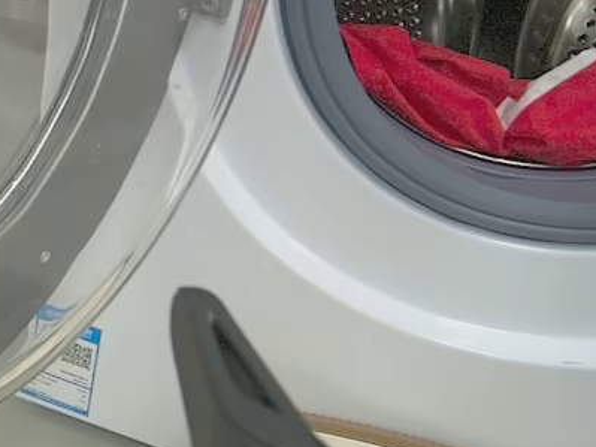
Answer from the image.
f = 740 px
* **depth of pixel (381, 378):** 532 mm.
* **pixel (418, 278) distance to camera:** 507 mm.
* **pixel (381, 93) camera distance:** 508 mm.
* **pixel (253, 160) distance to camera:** 467 mm.
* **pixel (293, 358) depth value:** 530 mm.
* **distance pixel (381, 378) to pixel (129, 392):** 187 mm.
